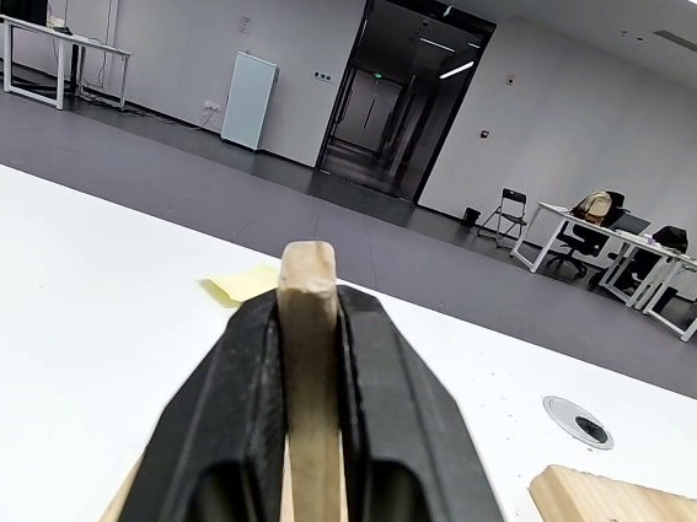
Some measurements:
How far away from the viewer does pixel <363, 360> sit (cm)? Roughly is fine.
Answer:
Around 6 cm.
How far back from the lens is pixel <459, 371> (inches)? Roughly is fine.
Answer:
Around 14 in.
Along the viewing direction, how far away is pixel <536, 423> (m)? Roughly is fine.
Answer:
Around 0.33 m.
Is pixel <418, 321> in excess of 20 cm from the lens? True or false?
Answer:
True.
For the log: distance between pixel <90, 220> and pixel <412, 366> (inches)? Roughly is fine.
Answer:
Around 16 in.
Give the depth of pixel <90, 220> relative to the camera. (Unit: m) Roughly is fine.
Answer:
Around 0.37 m.
